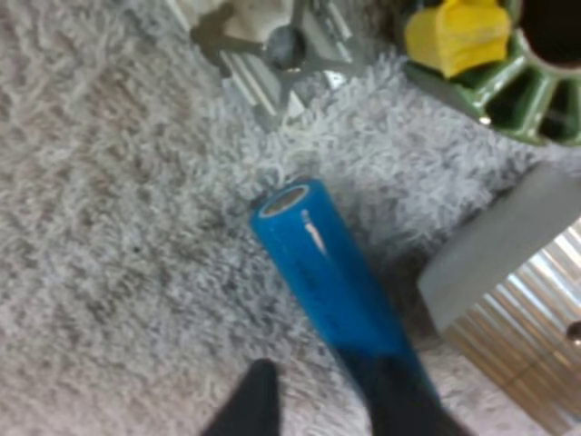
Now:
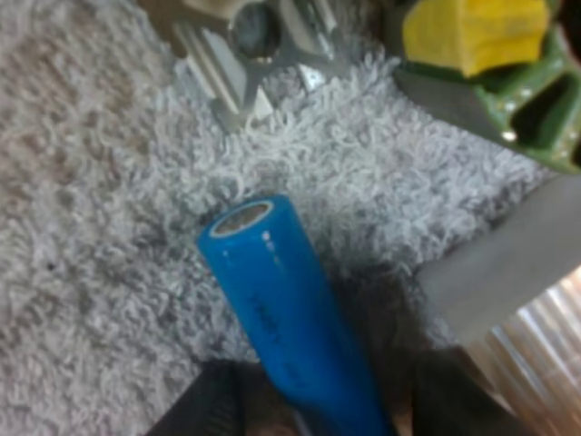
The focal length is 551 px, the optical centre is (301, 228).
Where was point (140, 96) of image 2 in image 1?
[196, 108]
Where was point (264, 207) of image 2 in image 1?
[301, 190]
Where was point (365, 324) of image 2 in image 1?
[395, 283]
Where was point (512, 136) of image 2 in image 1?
[487, 121]
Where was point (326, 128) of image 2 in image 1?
[349, 120]
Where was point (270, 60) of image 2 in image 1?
[298, 69]
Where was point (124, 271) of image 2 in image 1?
[193, 250]
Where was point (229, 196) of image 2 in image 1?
[272, 183]
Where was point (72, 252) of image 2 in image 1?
[152, 237]
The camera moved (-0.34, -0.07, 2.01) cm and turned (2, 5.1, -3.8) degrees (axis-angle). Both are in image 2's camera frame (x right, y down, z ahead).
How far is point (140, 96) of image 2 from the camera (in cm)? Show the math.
In image 1: (196, 108)
Lens distortion: small
Corrected for the turn = (196, 108) rotated by (-2, -5.1, 3.8) degrees = (153, 117)
Disparity in y = 117 − 96 = 21 px
Pixels from centre = 117 − 228 = -111 px
Depth = (focal length × move down − pixels from centre × move ahead) / disparity = (551 × (-0.07) − (-111) × 2.01) / 21 = (-38.57 − (-223.11)) / 21 = 184.54 / 21 = 8.8 cm
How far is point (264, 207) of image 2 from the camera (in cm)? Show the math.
In image 1: (301, 190)
Lens distortion: small
Corrected for the turn = (301, 190) rotated by (-2, -5.1, 3.8) degrees = (254, 208)
Disparity in x = 254 − 264 = -10 px
Pixels from centre = 254 − 301 = -47 px
Depth = (focal length × move right − pixels from centre × move ahead) / disparity = (551 × (-0.34) − (-47) × 2.01) / (-10) = (-187.34 − (-94.47)) / (-10) = -92.87 / (-10) = 9.3 cm
